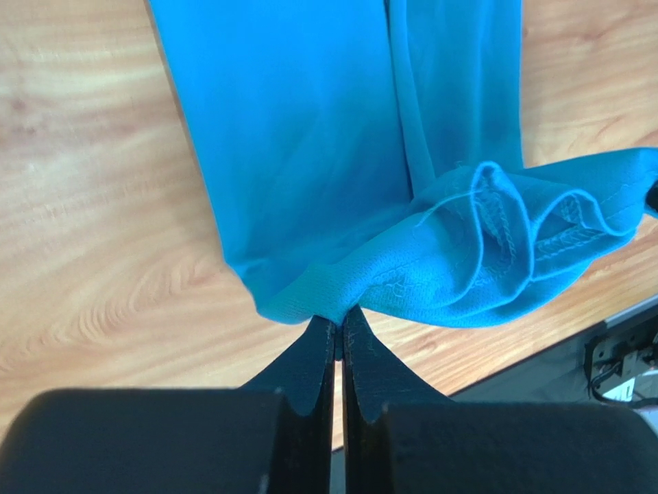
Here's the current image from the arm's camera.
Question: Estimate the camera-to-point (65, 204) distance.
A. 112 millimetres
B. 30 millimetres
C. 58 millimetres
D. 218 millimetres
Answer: D

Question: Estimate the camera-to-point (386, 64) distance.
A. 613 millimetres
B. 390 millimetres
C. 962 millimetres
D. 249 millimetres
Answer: D

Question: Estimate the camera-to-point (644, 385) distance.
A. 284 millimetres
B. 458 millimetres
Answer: B

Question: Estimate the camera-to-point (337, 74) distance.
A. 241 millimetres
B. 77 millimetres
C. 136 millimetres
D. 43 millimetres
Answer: A

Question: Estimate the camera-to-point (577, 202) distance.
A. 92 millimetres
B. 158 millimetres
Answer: B

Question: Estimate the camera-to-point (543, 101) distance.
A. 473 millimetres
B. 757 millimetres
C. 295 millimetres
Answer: C

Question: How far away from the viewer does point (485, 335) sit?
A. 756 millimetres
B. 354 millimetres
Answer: B

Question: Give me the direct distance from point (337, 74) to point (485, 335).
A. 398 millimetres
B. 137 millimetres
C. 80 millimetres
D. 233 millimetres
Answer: D

